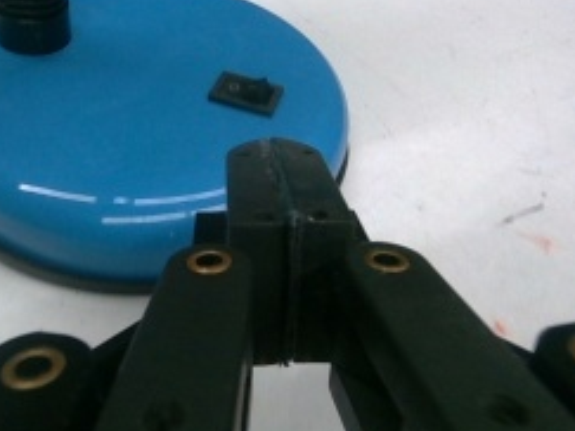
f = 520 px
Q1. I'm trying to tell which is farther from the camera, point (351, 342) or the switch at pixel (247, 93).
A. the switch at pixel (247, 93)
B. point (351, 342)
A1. A. the switch at pixel (247, 93)

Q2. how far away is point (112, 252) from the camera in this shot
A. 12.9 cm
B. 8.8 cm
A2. A. 12.9 cm

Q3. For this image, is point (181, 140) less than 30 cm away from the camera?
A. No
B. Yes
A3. B. Yes

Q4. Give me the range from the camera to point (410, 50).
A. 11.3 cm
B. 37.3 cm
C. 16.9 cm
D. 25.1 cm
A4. D. 25.1 cm

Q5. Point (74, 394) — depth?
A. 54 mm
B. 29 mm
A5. A. 54 mm

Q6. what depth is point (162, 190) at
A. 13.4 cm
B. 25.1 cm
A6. A. 13.4 cm

